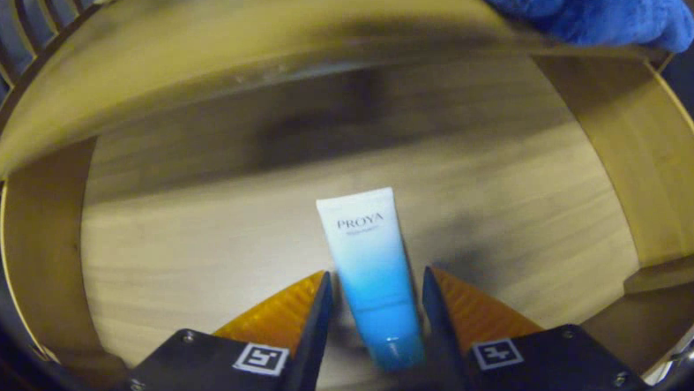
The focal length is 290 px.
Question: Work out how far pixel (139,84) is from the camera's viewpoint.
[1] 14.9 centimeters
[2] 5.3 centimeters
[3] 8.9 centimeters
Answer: [3] 8.9 centimeters

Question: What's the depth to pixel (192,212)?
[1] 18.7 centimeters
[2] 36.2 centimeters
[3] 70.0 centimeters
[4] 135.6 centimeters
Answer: [1] 18.7 centimeters

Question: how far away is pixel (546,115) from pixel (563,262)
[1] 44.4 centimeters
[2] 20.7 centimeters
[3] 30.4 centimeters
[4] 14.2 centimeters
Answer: [4] 14.2 centimeters

